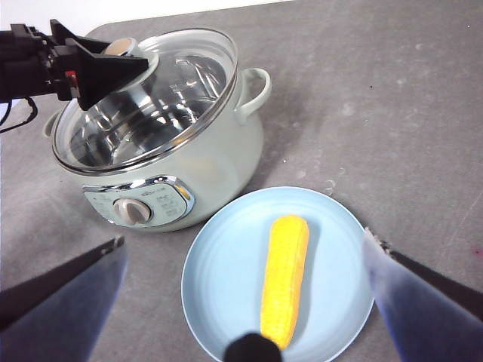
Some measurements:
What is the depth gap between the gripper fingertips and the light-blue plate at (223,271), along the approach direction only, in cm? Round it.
Close to 20 cm.

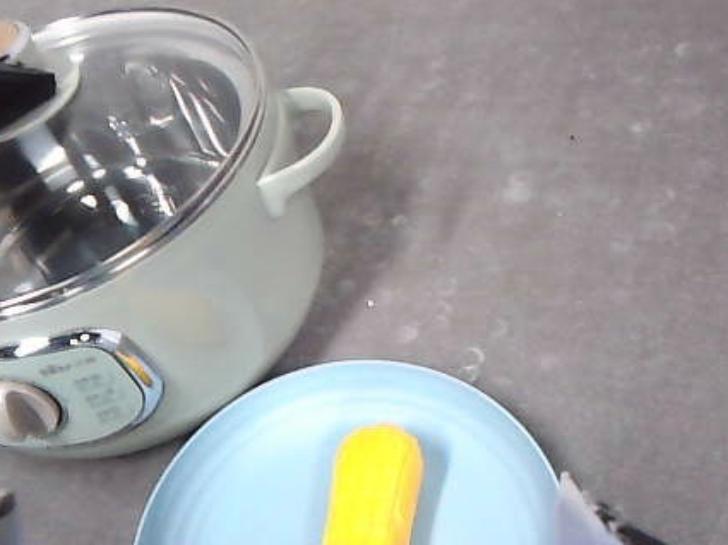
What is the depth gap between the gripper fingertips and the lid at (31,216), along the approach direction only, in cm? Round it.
Close to 38 cm.

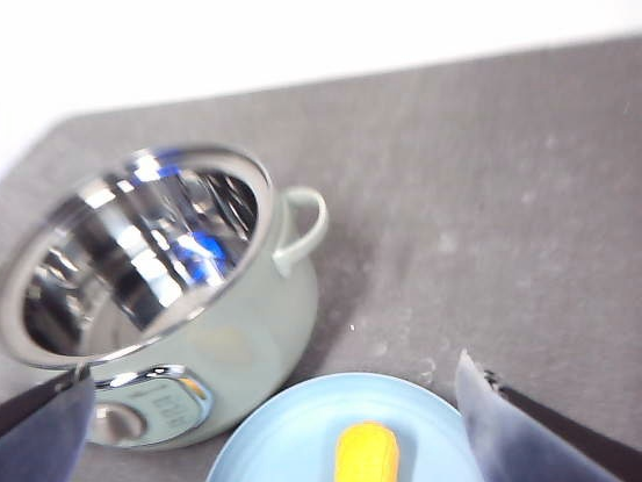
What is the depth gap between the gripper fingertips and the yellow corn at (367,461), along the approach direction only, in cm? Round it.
Close to 15 cm.

